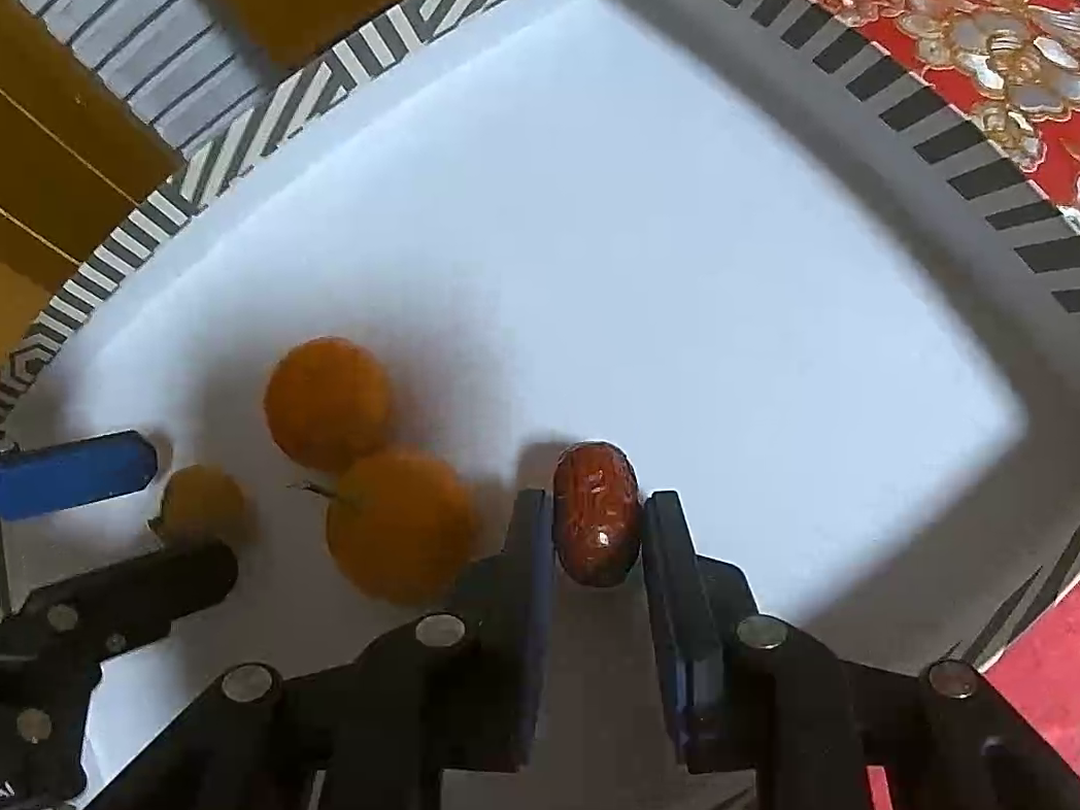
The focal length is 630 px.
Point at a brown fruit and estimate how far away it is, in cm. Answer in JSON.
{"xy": [597, 492], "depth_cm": 11.8}
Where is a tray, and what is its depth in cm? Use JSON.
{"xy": [642, 203], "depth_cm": 16.6}
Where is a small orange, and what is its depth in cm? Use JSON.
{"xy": [328, 404], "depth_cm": 13.7}
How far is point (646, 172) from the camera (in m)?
0.170
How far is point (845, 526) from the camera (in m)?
0.123
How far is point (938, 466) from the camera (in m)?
0.122
